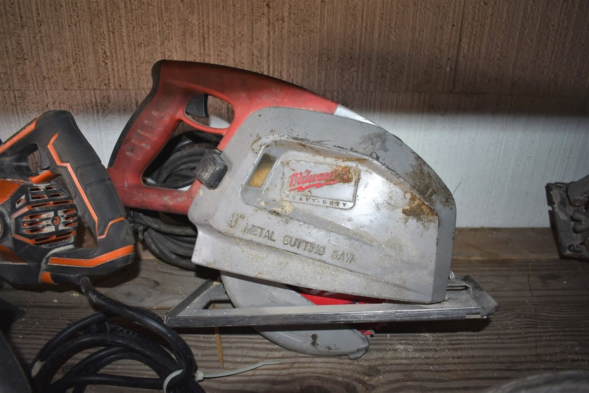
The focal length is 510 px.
The estimated width of the milwaukee metal cutting saw is 21.3 cm.
The real width of the red saw handle at (174, 113) is roughly 12.5 cm.
Physically, out of the milwaukee metal cutting saw and the saw base plate, the larger is the milwaukee metal cutting saw.
The estimated length of the aluminum saw housing is 21.5 cm.
From where the picture was taken, the aluminum saw housing is about 42.6 cm away.
